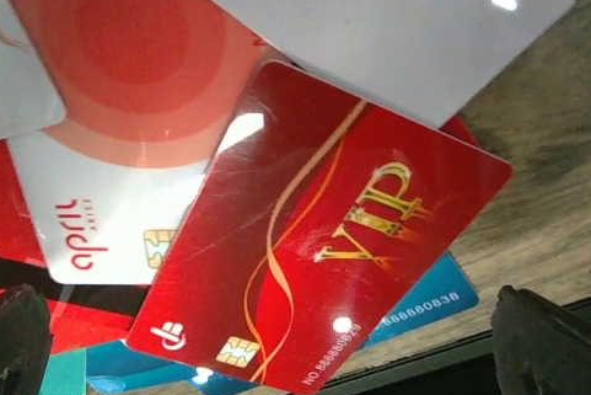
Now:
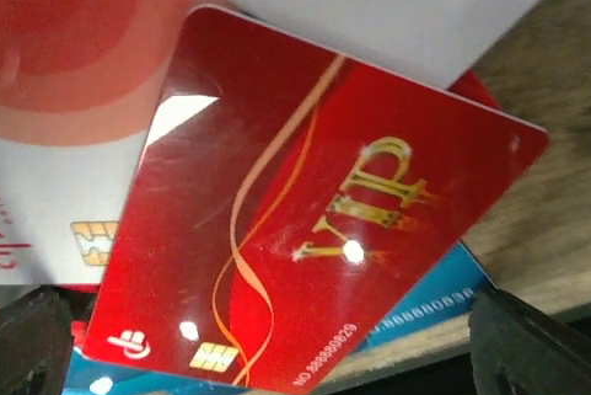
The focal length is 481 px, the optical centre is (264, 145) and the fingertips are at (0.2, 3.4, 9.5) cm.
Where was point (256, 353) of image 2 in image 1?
[275, 349]
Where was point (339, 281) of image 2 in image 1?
[350, 282]
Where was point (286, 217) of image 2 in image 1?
[313, 224]
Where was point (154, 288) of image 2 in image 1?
[197, 284]
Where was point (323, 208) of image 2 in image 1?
[342, 217]
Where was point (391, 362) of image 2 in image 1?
[387, 360]
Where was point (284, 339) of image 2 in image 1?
[300, 335]
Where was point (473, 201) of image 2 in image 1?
[457, 216]
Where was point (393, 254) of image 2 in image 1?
[394, 259]
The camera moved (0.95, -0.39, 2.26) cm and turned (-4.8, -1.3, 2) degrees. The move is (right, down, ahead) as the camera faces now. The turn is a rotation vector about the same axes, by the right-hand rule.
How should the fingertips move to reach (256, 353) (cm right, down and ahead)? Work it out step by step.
Match in image 1: (275, 349)
Lens distortion: small
Corrected for the turn = (275, 349) rotated by (4.8, 1.3, -2) degrees = (292, 302)
Shift in y = 302 − 353 = -51 px
Pixels from centre = 302 − 145 = 157 px
Depth = (focal length × move down − pixels from centre × move ahead) ÷ shift = (481 × (-0.39) − 157 × 2.26) ÷ (-51) = (-187.59 − 354.82) ÷ (-51) = -542.41 ÷ (-51) = 10.6 cm
Right of the camera = (x − centre x) × depth ÷ focal length = (256 − 264) × 10.6 ÷ 481 = -0.2 cm
Down from the camera = (y − centre y) × depth ÷ focal length = (353 − 145) × 10.6 ÷ 481 = 4.6 cm
Offset = (right, down, depth) − fingertips = (-0.2, 4.6, 10.6) − (0.2, 3.4, 9.5) = (-0.4, 1.2, 1.1) cm
If I closed now, would that point be between the fingertips? maybe
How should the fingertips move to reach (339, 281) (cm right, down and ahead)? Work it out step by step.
Match in image 1: (350, 282)
Lens distortion: small
Corrected for the turn = (350, 282) rotated by (4.8, 1.3, -2) degrees = (363, 237)
Shift in y = 237 − 281 = -44 px
Pixels from centre = 237 − 145 = 92 px
Depth = (focal length × move down − pixels from centre × move ahead) ÷ shift = (481 × (-0.39) − 92 × 2.26) ÷ (-44) = (-187.59 − 207.92) ÷ (-44) = -395.51 ÷ (-44) = 9.0 cm
Right of the camera = (x − centre x) × depth ÷ focal length = (339 − 264) × 9.0 ÷ 481 = 1.4 cm
Down from the camera = (y − centre y) × depth ÷ focal length = (281 − 145) × 9.0 ÷ 481 = 2.5 cm
Offset = (right, down, depth) − fingertips = (1.4, 2.5, 9.0) − (0.2, 3.4, 9.5) = (1.2, -0.9, -0.5) cm
If I closed now, would that point be between the fingertips? maybe
